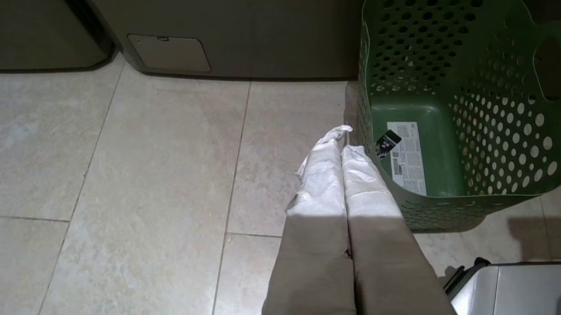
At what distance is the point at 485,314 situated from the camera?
1.463 ft

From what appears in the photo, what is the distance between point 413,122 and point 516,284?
0.459 m

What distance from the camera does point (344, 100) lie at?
0.873 meters

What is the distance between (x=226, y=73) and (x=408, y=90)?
0.432 metres

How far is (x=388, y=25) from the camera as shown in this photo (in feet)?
2.207

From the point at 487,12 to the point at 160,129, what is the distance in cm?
71.6

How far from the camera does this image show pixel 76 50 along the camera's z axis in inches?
34.95

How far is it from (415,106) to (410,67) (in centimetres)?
11.2

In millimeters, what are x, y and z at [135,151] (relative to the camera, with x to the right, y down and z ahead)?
(-327, -13, 851)

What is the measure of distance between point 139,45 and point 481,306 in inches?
32.26

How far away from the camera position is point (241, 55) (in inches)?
32.54

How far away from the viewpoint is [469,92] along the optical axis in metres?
0.728

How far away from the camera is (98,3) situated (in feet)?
2.401

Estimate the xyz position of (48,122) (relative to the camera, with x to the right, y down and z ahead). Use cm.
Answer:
(-54.8, -8.1, 89.8)

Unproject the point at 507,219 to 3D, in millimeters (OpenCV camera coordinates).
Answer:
(478, 130, 723)

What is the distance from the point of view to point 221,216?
77.0 centimetres

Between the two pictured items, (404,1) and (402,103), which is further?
(402,103)

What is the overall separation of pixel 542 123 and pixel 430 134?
308 mm

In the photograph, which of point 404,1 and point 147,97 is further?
point 147,97

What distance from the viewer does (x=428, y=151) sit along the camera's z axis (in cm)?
79.8
